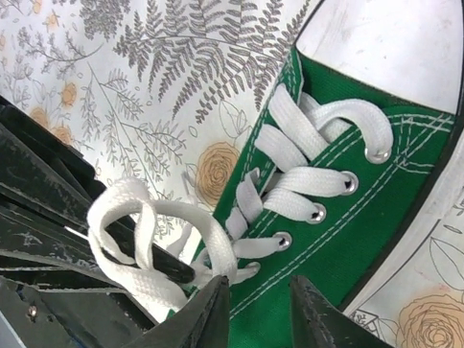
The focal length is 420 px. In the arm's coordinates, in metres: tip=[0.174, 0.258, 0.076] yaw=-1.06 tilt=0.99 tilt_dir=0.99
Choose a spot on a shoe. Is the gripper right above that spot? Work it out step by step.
Shoe: pixel (365, 142)
Spot straight below the gripper: (342, 264)
Offset right in the image: about 0.028 m
Offset up in the image: about 0.052 m
Image right, in the arm's axes = (cos(yaw), sin(yaw)) = (cos(-1.06), sin(-1.06)) = (0.489, -0.872)
Image up, in the arm's axes = (-sin(yaw), cos(yaw)) = (0.872, 0.489)
Move = offset right * image right + offset up * image up = 0.028 * (0.489, -0.872) + 0.052 * (0.872, 0.489) = (0.059, 0.001) m
Target = tip + move = (0.174, 0.258) + (0.059, 0.001) = (0.233, 0.259) m
Distance to move = sqrt(0.059^2 + 0.001^2) = 0.059 m
Lined up (within 0.02 m)? 0.059 >= 0.02, so no
